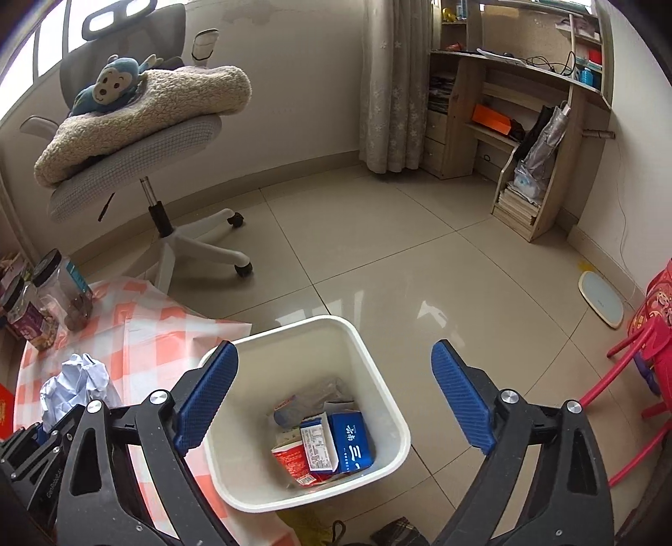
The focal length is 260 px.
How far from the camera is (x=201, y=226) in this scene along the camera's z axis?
0.844 metres

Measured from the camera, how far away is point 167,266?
27.64 inches

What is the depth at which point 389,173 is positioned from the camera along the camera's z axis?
1.326 meters

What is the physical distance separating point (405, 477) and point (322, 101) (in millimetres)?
1486

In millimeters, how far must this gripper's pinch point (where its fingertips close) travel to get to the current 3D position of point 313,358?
277

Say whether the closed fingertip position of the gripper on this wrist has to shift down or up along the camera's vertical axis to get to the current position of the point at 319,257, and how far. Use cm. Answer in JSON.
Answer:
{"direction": "up", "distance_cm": 9.2}

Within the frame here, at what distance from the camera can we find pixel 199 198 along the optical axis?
115.0cm

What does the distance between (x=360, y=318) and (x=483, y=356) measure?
347 mm

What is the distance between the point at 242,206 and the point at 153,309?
33.06 inches

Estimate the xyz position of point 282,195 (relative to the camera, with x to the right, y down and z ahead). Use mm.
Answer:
(-254, -375, 1180)

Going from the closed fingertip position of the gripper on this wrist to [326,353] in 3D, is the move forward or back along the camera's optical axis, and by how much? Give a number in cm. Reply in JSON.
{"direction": "forward", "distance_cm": 25.8}

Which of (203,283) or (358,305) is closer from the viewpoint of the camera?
(358,305)

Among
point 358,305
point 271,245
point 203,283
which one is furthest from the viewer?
point 271,245

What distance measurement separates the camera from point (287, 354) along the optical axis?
0.364m

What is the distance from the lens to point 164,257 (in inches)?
27.20

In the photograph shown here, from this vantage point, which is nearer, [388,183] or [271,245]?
[271,245]

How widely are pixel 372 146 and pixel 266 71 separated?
2.106ft

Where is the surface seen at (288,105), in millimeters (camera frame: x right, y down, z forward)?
(-233, -823, 1054)

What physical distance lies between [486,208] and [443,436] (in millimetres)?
1036

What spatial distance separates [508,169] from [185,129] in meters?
1.159

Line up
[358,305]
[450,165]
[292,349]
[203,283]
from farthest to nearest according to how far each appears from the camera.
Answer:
[450,165]
[203,283]
[358,305]
[292,349]

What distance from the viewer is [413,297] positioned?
0.719m

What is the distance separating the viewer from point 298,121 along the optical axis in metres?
1.131

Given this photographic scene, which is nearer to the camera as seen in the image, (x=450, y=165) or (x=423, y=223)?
(x=423, y=223)

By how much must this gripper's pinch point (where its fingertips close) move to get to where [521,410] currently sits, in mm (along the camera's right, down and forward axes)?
(59, 8, -70)

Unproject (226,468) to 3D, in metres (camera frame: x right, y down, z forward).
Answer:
(-0.133, 0.234, 0.226)

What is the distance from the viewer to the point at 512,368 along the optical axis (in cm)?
52.4
